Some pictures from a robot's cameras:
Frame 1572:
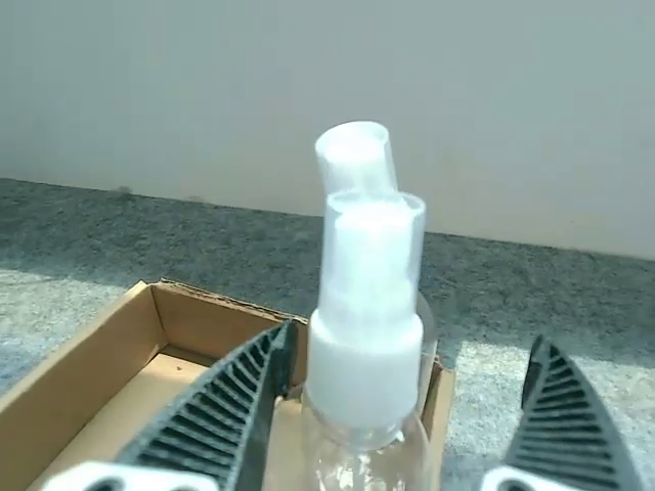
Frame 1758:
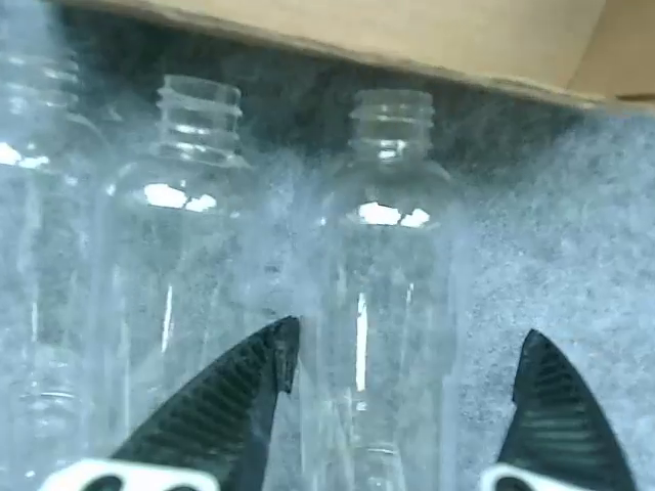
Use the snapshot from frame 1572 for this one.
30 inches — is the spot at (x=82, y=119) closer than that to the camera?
yes

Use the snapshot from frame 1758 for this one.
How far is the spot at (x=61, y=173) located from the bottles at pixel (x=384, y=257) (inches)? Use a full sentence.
distance from the spot at (x=61, y=173) to the bottles at pixel (x=384, y=257) is roughly 3.9 inches

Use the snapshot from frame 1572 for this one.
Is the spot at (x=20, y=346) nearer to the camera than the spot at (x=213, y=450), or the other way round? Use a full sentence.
In the depth comparison of the spot at (x=213, y=450) and the spot at (x=20, y=346), the closer one is the spot at (x=213, y=450).

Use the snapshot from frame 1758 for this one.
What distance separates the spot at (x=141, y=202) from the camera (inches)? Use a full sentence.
The camera depth at the spot at (x=141, y=202) is 5.4 inches.

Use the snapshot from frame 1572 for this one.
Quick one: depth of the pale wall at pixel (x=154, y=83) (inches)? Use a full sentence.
The image puts the pale wall at pixel (x=154, y=83) at a depth of 13.0 inches.

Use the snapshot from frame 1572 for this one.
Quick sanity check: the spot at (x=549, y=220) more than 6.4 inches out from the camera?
yes

